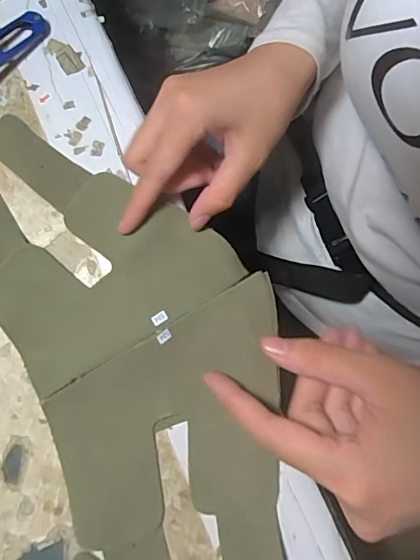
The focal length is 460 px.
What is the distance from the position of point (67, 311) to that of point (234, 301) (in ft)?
0.314

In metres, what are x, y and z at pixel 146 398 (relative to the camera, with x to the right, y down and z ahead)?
(-0.035, 0.057, 0.265)

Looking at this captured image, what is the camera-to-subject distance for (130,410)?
0.264 meters

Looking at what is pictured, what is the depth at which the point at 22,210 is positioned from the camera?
0.887 feet

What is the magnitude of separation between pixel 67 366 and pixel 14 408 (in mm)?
37

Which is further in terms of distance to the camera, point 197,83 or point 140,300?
point 140,300

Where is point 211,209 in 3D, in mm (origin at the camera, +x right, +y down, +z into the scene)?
(0, -44, 265)

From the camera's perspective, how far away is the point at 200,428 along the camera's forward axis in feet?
0.888

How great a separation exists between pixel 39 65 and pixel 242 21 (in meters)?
0.315

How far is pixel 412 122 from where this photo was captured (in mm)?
193

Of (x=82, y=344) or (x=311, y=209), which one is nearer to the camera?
(x=82, y=344)

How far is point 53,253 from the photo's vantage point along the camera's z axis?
27.4 cm

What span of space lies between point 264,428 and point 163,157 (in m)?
0.139

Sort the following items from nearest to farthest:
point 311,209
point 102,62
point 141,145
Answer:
point 141,145 < point 102,62 < point 311,209

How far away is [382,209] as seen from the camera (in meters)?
0.283

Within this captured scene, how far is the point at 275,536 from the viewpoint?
10.63 inches

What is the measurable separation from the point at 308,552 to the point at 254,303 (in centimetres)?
12.0

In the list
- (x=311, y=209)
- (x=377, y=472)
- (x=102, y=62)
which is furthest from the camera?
(x=311, y=209)

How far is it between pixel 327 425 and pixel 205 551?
0.087 meters

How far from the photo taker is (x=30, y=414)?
268 millimetres

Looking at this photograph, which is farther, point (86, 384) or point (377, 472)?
point (86, 384)

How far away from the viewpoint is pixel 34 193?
0.272 metres

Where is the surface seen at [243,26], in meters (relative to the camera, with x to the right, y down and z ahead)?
(0.041, -0.308, 0.501)
